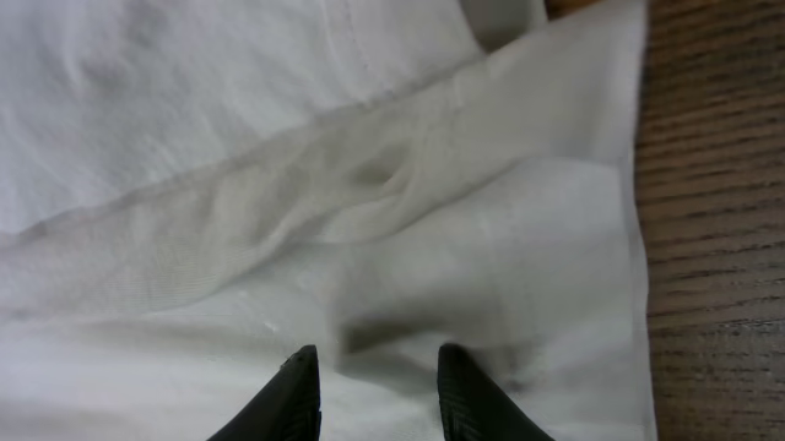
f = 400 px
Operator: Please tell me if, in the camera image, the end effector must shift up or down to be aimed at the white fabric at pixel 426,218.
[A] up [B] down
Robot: [A] up
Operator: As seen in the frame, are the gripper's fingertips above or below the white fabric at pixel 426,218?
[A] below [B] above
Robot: [A] below
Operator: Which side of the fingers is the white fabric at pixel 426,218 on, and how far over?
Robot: Right: 0.8 centimetres.
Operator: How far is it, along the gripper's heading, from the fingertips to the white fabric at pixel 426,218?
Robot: 0.7 centimetres.
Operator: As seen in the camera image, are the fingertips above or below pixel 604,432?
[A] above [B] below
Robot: [A] above
